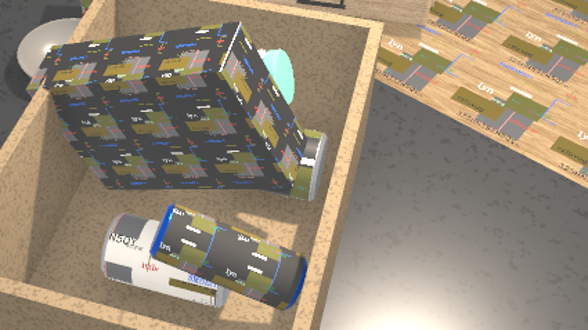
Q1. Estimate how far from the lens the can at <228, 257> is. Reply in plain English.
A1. The can at <228, 257> is at a depth of 75.4cm.

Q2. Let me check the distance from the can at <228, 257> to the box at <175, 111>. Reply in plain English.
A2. The distance from the can at <228, 257> to the box at <175, 111> is 13.9cm.

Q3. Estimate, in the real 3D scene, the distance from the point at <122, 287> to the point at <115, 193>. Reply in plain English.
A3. The 3D distance between the point at <122, 287> and the point at <115, 193> comes to 12.0cm.

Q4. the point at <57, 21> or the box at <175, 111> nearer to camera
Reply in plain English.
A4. Of the point at <57, 21> and the box at <175, 111>, the one in front from the camera's view is the box at <175, 111>.

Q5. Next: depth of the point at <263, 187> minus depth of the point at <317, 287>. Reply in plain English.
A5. The point at <263, 187> sits deeper in the scene than the point at <317, 287>, by 15.7cm.

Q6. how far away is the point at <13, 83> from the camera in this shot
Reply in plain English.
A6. The point at <13, 83> lies at roughly 103.5cm from the camera.

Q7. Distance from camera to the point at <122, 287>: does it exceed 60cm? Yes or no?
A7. Yes.

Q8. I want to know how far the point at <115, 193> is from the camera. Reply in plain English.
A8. In this image, the depth of the point at <115, 193> is roughly 92.9cm.

